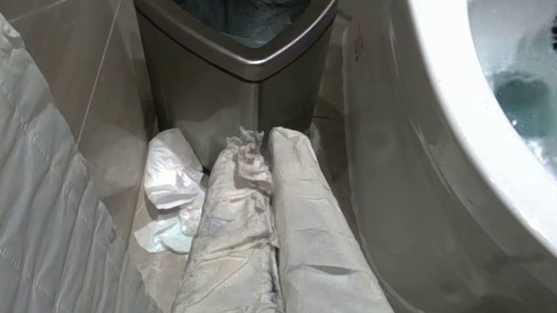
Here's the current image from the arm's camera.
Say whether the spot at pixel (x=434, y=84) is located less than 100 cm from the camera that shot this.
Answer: Yep.
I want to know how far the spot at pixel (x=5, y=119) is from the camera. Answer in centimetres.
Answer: Approx. 21.4 cm.
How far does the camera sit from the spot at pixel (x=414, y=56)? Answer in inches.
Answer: Approx. 18.6 in.
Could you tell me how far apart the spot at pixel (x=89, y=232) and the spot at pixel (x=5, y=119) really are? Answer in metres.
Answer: Approx. 0.117 m.
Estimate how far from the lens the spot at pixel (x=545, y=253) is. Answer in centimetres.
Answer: Approx. 37.7 cm.
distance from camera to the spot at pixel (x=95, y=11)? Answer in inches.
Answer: Approx. 22.7 in.
